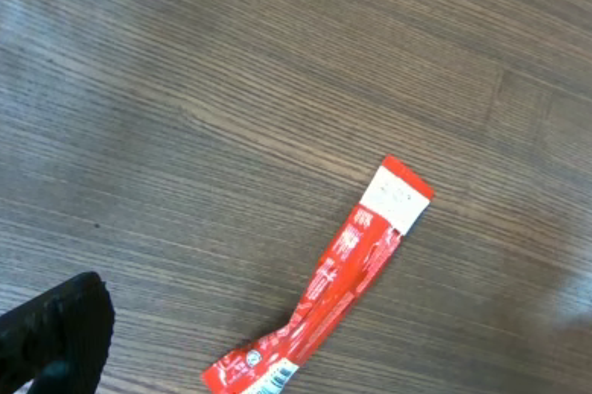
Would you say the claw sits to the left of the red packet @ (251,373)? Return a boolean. False
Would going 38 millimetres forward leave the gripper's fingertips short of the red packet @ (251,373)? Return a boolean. True
